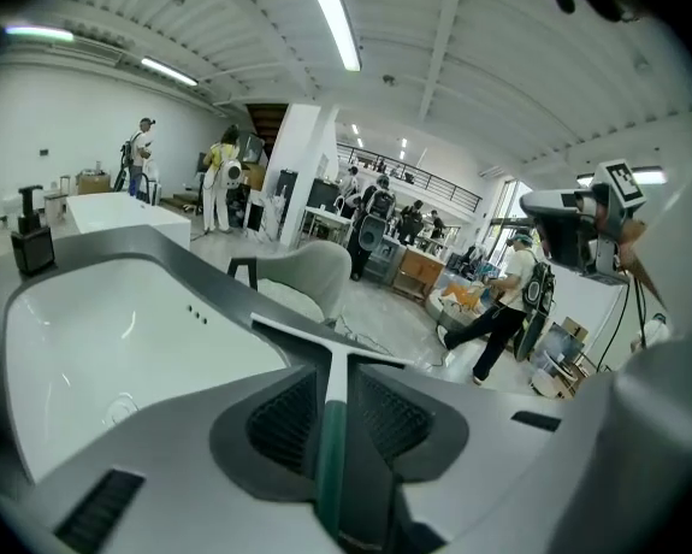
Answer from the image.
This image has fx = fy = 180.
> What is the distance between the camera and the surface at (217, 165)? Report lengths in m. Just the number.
2.12
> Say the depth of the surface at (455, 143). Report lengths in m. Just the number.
2.34
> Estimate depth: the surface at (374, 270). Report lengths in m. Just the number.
3.16
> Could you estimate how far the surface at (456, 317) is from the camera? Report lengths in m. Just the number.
2.12
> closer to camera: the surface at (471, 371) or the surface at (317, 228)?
surface at (471, 371)
